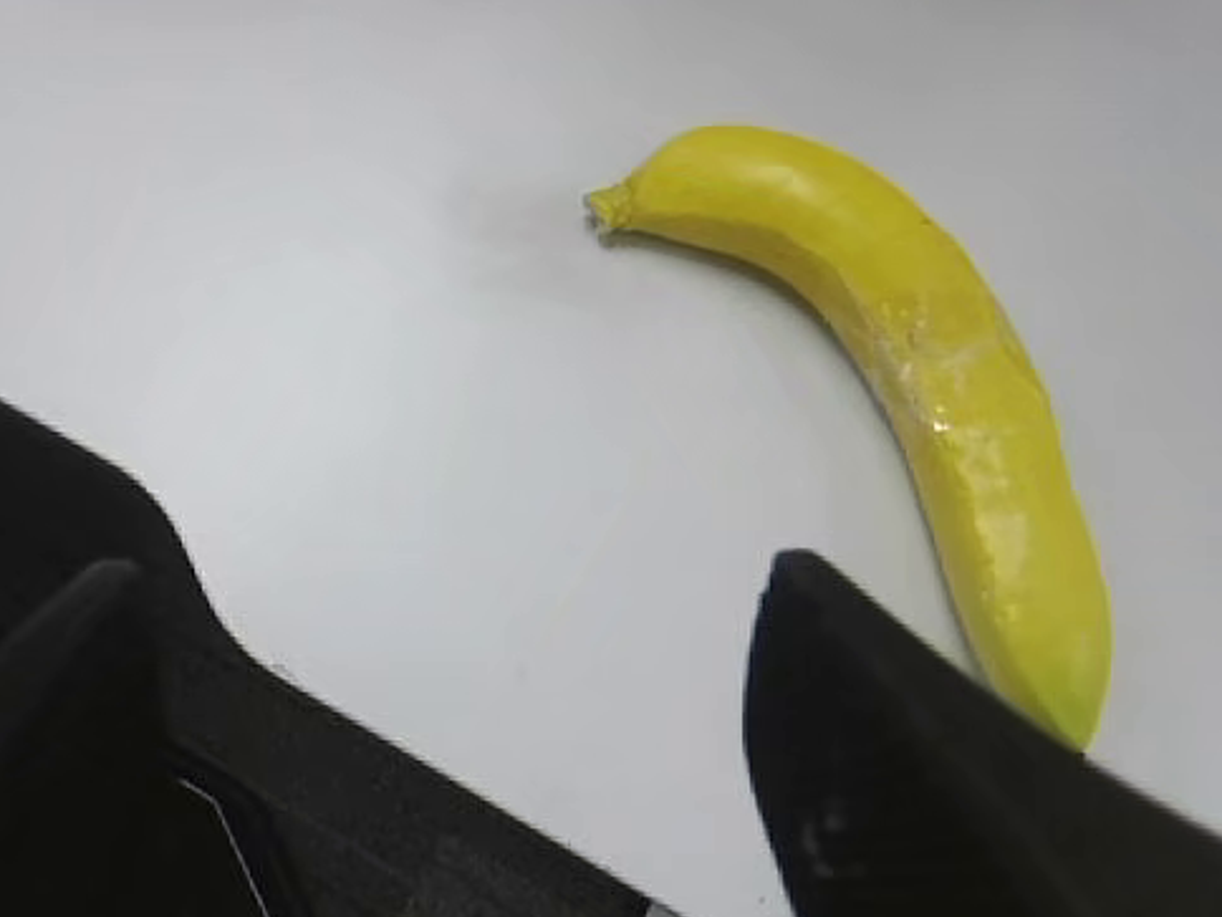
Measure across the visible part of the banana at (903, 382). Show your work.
Actual size ~ 15.3 cm
Edge pixels: (686, 134), (1112, 620)
Size in pixels = sqrt((1112 - 686)**2 + (620 - 134)**2) = 646 px
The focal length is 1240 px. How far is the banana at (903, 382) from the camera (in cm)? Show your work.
Depth = focal length * actual size / size in pixels = 1240 * 15.3 / 646 = 29.4 cm
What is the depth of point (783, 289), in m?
0.332
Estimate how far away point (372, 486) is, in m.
0.313
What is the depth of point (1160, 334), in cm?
33.1
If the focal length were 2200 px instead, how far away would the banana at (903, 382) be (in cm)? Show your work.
Depth = focal length * actual size / size in pixels = 2200 * 15.3 / 646 = 52.1 cm
